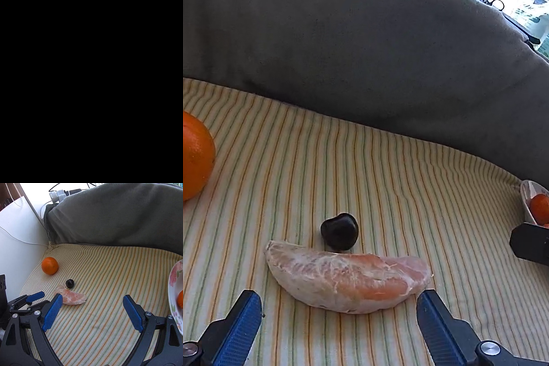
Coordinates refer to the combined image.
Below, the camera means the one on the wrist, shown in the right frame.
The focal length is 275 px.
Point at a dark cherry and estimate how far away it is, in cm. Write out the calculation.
Pixel: (339, 230)
Edges: (321, 240), (359, 227)
Apparent size = sqrt((359 - 321)^2 + (240 - 227)^2) = 40 px
Physical size: about 2.6 cm
Distance = focal length * physical size / apparent size = 275 * 2.6 / 40 = 17.9 cm
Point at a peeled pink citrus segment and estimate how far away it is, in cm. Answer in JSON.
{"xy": [347, 279], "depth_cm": 14.4}
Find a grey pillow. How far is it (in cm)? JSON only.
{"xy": [367, 38], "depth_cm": 21.7}
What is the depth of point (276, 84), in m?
0.258
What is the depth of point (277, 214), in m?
0.187
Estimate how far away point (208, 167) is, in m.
0.158
